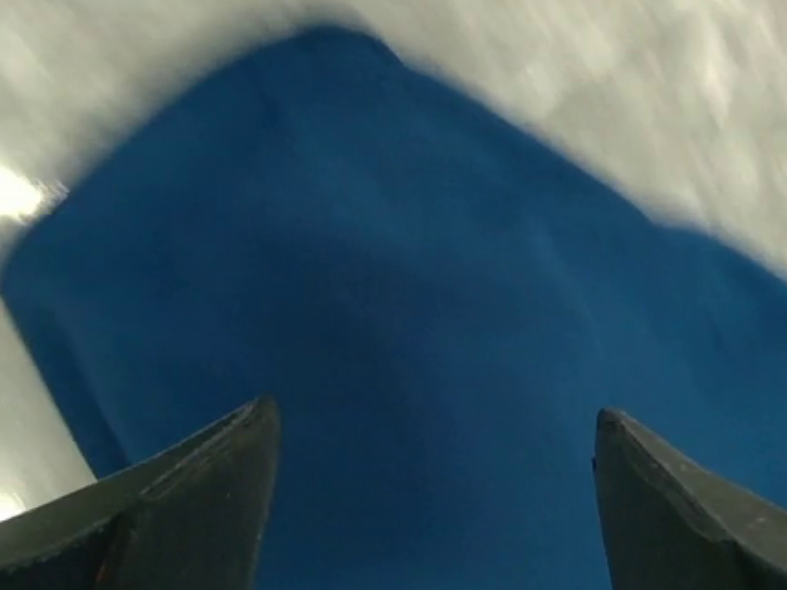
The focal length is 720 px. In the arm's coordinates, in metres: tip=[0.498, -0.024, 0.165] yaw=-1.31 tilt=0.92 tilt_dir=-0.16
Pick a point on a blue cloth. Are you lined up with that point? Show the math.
Blue cloth: at (325, 235)
Going straight down, the gripper lands at: (271, 355)
Offset right in the image: about 0.021 m
Offset up in the image: about 0.047 m
Image right, in the arm's axes = (cos(yaw), sin(yaw)) = (cos(-1.31), sin(-1.31)) = (0.258, -0.966)
Image up, in the arm's axes = (-sin(yaw), cos(yaw)) = (0.966, 0.258)
Move = offset right * image right + offset up * image up = 0.021 * (0.258, -0.966) + 0.047 * (0.966, 0.258) = (0.051, -0.008) m
Goal = tip + move = (0.498, -0.024) + (0.051, -0.008) = (0.549, -0.032) m
Distance to move = sqrt(0.051^2 + (-0.008)^2) = 0.052 m
Lined up (within 0.02 m)? 0.052 >= 0.02, so no
